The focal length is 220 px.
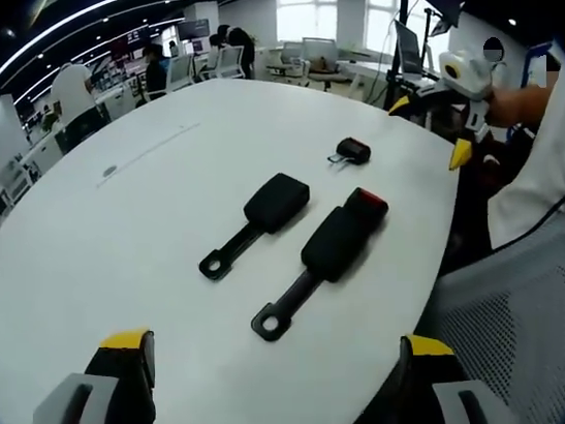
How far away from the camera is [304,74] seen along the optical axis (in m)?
2.597

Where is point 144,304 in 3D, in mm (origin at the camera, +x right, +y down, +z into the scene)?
(-138, 90, 172)

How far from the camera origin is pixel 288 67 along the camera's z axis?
269.8 cm

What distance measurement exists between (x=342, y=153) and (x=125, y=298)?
1.220 ft

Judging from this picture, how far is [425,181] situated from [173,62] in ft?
7.357

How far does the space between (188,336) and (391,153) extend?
43.2 cm

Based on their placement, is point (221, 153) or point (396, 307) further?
point (221, 153)

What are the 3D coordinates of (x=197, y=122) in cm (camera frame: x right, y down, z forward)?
(-19.8, -21.7, 46.4)

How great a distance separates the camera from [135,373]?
0.053 m

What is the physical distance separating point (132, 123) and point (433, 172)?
800 mm

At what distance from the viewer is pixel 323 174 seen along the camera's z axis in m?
0.320

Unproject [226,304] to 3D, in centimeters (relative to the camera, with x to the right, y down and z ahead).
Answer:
(-5.1, 8.5, 18.4)

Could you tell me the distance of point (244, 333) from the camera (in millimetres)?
167

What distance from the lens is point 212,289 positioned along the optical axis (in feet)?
0.638

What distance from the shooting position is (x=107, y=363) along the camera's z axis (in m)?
0.050

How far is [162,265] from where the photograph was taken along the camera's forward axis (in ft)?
0.682

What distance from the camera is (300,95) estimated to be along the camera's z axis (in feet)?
1.947

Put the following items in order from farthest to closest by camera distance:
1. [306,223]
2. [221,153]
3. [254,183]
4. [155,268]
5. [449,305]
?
[221,153] > [254,183] > [306,223] > [155,268] > [449,305]

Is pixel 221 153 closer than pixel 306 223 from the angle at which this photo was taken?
No

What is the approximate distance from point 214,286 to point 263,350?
78mm

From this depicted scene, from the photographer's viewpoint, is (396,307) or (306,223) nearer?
(396,307)

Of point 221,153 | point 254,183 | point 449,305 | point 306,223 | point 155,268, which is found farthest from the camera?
point 221,153

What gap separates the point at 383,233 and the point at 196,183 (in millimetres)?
264
